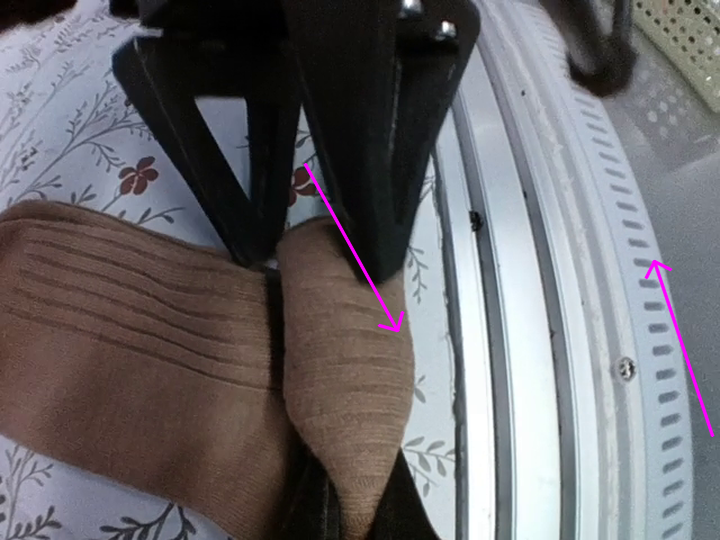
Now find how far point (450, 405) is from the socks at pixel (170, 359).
About 0.09 metres.
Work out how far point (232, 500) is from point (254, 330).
Around 0.05 metres, point to point.
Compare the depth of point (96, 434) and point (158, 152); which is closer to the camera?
That's point (96, 434).
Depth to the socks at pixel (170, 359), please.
Somewhere near 0.11 metres.
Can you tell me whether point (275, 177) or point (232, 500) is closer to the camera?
The nearer one is point (232, 500).
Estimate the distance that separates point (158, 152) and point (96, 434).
Just about 0.11 metres.
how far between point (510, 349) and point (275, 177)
Roughly 0.10 metres in a straight line.
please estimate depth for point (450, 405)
It's about 0.12 metres away.
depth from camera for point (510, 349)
0.13 metres or so.
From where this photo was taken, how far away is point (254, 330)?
Looks like 0.11 metres.
